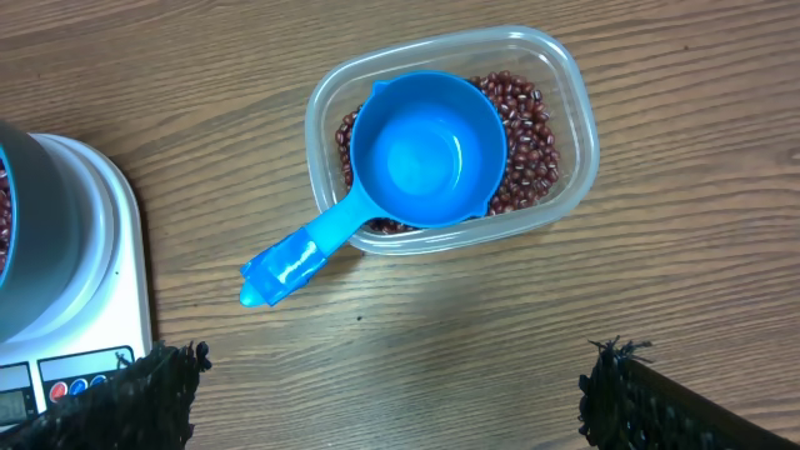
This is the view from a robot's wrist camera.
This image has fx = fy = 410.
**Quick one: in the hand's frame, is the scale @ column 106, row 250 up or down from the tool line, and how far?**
Down: 2.3 inches.

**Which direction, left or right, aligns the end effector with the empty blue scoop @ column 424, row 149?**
Right.

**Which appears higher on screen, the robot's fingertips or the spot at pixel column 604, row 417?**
The robot's fingertips.

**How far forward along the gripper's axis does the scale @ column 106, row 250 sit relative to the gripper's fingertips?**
About 6.5 inches.

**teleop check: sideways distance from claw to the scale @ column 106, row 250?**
Left: 7.7 inches.

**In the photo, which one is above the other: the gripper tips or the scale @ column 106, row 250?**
The scale @ column 106, row 250.

